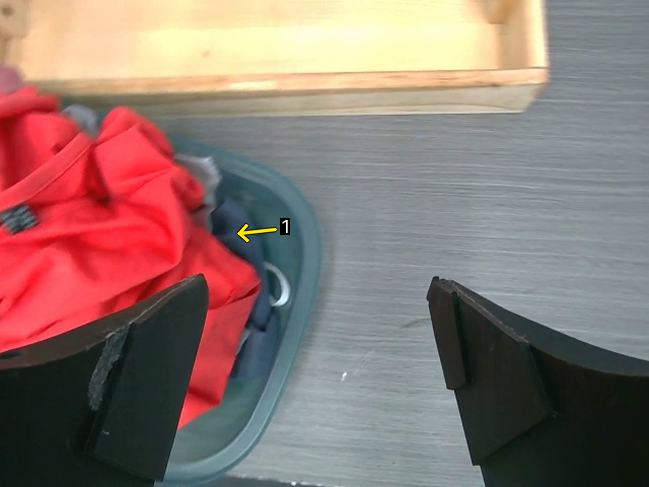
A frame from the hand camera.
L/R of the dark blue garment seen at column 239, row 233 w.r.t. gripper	left
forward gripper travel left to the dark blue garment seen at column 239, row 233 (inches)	5.4
